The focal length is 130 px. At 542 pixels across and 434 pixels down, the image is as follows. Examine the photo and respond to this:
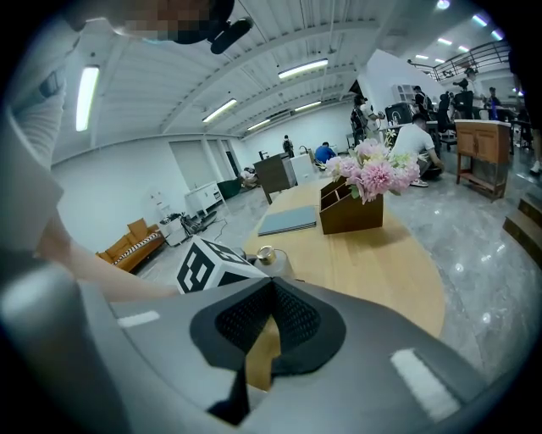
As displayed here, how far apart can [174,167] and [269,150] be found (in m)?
3.650

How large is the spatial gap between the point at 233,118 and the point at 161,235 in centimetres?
431.4

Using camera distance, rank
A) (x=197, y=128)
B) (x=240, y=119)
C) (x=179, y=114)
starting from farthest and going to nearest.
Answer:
(x=240, y=119) → (x=197, y=128) → (x=179, y=114)

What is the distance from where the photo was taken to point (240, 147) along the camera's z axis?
517.3 cm

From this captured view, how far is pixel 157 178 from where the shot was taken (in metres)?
2.535

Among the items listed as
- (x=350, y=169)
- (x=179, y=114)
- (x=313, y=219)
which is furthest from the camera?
(x=179, y=114)

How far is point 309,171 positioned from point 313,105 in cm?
347.0

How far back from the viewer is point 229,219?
2.209 m

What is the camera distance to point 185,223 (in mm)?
2065

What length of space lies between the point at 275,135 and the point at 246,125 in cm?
125.8

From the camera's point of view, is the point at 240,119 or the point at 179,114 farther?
the point at 240,119

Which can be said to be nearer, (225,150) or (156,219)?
(156,219)

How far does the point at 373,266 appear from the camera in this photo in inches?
7.93

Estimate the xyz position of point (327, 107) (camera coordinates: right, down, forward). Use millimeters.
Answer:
(2167, -4321, 3991)

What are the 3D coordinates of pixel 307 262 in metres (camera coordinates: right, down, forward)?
(0.081, 0.110, 0.284)

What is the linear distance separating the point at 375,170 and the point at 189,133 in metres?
4.864

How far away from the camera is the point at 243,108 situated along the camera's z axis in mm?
3173

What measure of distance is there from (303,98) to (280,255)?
5.670 meters

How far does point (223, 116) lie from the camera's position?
338.1 centimetres

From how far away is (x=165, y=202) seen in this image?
246.7 centimetres

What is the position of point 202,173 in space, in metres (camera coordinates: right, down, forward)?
(-2.417, -1.445, 3.975)

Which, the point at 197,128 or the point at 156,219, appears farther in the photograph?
the point at 197,128

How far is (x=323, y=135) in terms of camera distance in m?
4.500
